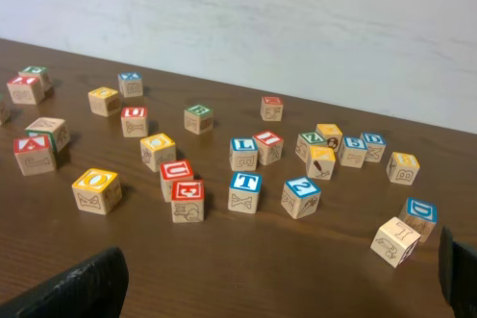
Depth to the block at (x=396, y=237), please.
A. 576 millimeters
B. 286 millimeters
B. 286 millimeters
How far is the block at (x=396, y=237) laterally from where the fingertips are?
A. 106 millimeters to the left
B. 106 millimeters to the right
B. 106 millimeters to the right
